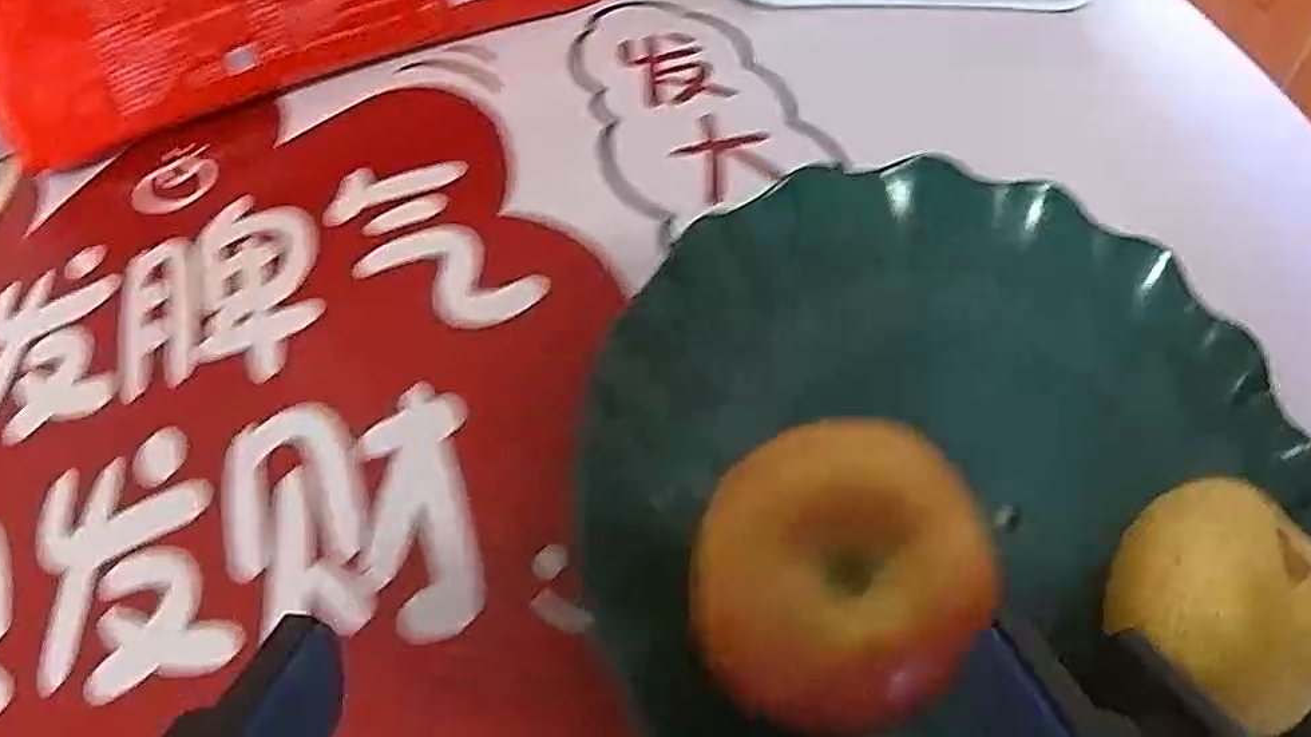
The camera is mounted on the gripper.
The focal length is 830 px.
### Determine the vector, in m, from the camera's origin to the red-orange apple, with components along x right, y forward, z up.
(0.039, 0.154, -0.032)

